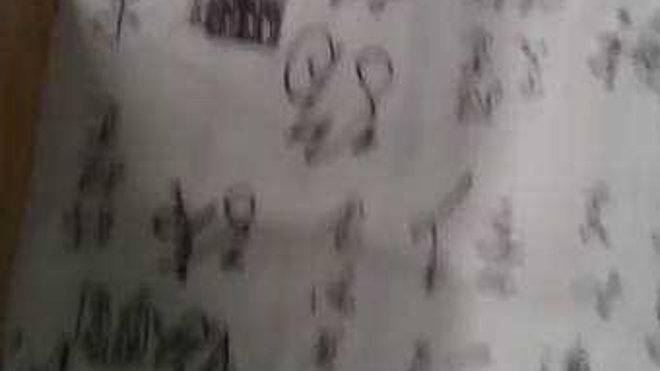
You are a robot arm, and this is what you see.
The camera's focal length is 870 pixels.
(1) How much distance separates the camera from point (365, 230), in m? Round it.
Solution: about 0.35 metres
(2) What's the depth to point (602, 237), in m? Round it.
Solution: about 0.36 metres
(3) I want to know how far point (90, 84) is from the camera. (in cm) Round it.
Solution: about 35 centimetres
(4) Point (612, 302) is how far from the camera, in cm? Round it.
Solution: about 36 centimetres
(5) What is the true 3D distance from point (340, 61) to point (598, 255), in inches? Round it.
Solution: about 5 inches
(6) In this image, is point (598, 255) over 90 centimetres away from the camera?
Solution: no
